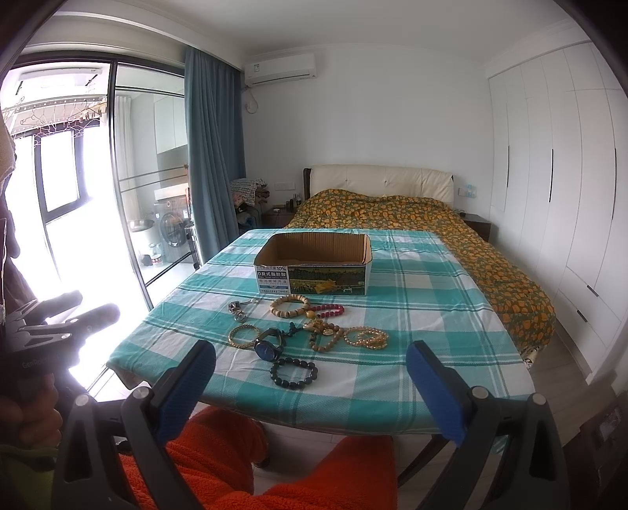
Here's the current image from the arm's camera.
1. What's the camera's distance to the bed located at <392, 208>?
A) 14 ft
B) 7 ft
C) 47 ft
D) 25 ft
B
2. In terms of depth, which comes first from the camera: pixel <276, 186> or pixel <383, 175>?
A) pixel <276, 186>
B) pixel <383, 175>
B
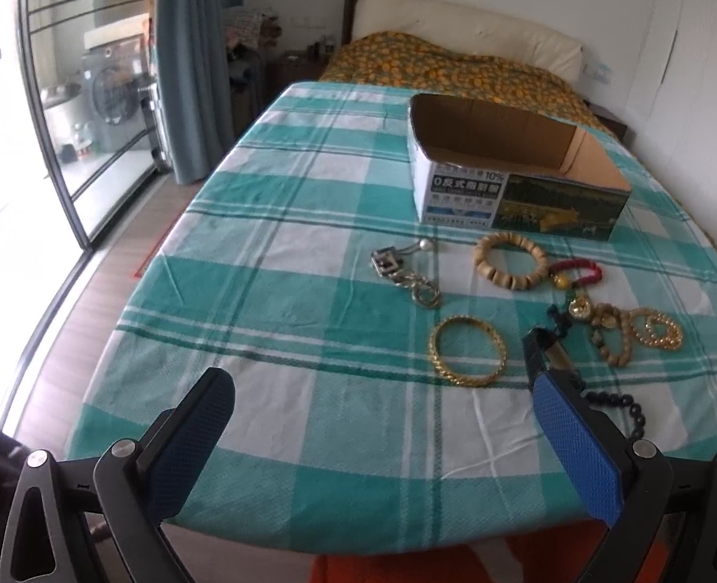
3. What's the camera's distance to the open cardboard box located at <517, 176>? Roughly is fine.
1 ft
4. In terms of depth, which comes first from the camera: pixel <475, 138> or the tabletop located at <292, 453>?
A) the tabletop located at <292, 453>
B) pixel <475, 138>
A
